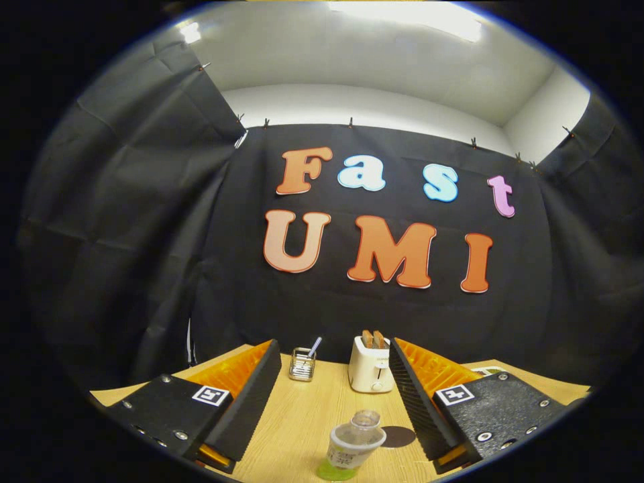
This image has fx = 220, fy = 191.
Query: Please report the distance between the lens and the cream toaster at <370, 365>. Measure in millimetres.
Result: 458 mm, roughly.
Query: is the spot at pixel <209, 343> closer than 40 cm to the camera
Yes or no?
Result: no
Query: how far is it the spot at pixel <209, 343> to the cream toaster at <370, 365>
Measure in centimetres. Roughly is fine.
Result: The distance is about 74 cm.
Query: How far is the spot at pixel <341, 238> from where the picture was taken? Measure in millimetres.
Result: I'd say 927 mm.
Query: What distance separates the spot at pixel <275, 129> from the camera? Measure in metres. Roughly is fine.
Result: I'd say 1.25 m.
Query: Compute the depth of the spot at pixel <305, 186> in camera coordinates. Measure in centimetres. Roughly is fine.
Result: 105 cm or so.
